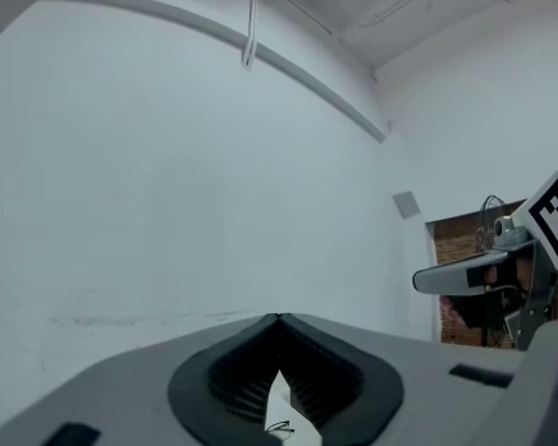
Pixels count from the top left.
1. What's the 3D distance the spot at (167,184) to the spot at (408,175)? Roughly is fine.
1.48 metres
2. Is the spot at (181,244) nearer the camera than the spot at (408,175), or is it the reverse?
the spot at (181,244)
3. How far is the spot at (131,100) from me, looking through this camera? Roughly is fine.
0.41 metres
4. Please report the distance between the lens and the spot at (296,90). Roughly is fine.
0.88 metres
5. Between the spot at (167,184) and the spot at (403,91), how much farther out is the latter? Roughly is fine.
0.95 metres
